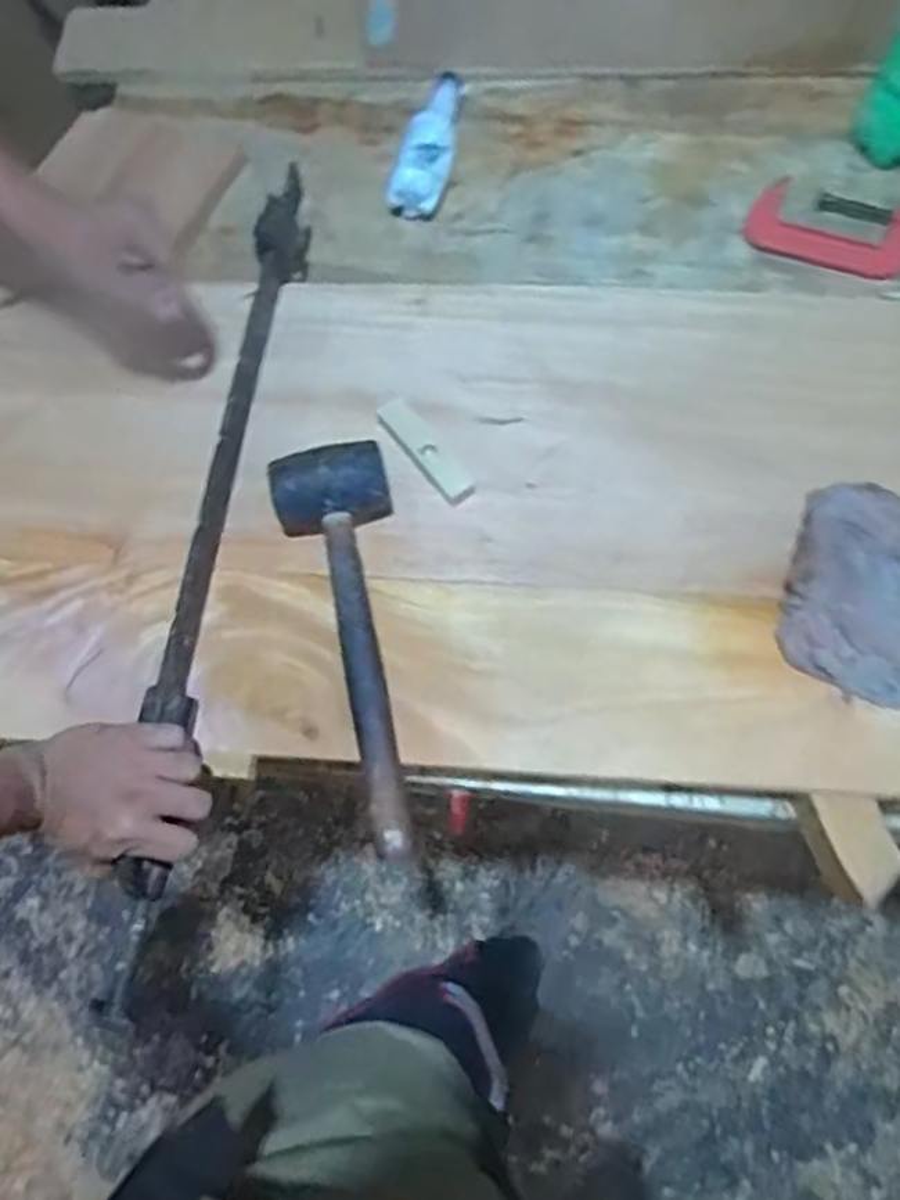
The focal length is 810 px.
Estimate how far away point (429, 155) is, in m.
0.890
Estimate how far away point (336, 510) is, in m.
0.614
